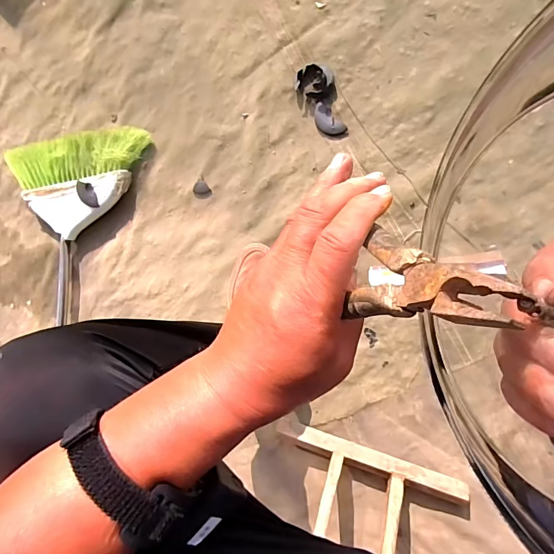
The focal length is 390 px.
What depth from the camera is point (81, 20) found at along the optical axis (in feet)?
2.413

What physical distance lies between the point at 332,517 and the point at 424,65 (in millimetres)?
795

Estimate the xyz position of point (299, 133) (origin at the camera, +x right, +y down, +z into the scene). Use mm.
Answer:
(38, -248, 675)

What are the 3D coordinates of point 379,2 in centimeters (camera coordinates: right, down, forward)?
(16.6, -44.2, 62.8)

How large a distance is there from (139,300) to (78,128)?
35.8 cm

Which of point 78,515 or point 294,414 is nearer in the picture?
point 78,515

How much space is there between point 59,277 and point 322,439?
1.950 ft

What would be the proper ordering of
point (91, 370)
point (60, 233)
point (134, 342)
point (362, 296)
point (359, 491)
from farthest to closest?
1. point (60, 233)
2. point (359, 491)
3. point (134, 342)
4. point (91, 370)
5. point (362, 296)

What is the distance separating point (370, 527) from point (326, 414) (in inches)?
8.42

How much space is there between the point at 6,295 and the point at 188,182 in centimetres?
49.2

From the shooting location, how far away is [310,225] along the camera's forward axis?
0.221 m

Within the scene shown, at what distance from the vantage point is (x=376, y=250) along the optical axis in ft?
0.671

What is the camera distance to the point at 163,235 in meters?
0.752

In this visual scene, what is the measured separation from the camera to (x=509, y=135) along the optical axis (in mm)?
570

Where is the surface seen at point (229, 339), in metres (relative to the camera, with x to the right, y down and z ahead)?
(-0.029, 0.038, 0.239)

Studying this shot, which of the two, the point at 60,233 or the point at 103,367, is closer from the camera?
the point at 103,367

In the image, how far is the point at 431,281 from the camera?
173mm

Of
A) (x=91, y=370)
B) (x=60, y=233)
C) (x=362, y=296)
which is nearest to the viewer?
(x=362, y=296)

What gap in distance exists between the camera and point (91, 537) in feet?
0.683

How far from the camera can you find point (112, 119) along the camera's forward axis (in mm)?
745

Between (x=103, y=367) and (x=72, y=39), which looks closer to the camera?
(x=103, y=367)

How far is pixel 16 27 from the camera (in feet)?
2.508

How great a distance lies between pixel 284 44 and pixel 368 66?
149mm
